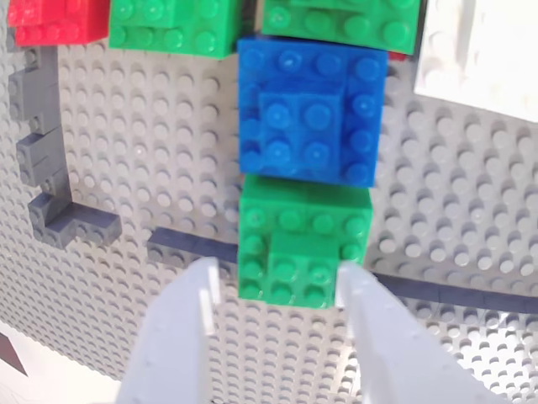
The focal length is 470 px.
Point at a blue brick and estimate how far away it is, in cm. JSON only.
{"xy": [313, 96], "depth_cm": 8.7}
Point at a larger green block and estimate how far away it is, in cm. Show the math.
Location: (299, 227)
Edges: (239, 236), (365, 251)
Span in the image = sqrt((365 - 239)^2 + (251 - 236)^2) = 127 px
True span ≈ 3.2 cm
Depth = focal length * true span / span in the image = 470 * 3.2 / 127 = 11.8 cm
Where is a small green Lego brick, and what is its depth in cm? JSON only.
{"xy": [380, 24], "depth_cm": 8.8}
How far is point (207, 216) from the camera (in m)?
0.149
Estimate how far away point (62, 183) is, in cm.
15.4
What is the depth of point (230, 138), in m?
0.132
